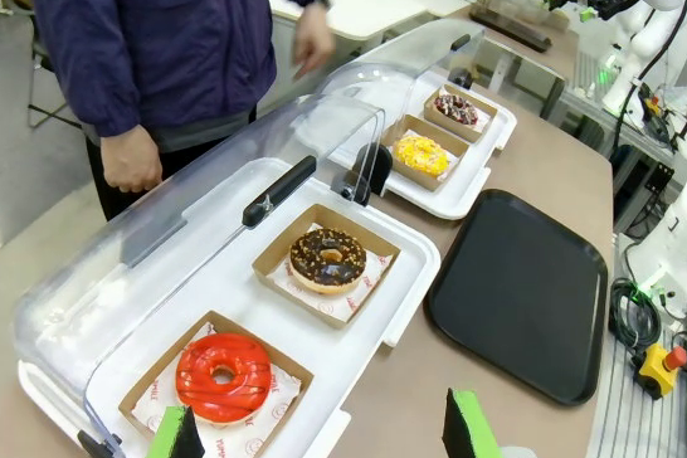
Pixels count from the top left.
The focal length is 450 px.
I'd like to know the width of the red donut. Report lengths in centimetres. 9.1cm
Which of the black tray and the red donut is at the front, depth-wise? The red donut
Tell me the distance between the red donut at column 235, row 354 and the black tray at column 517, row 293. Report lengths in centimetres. 39.8cm
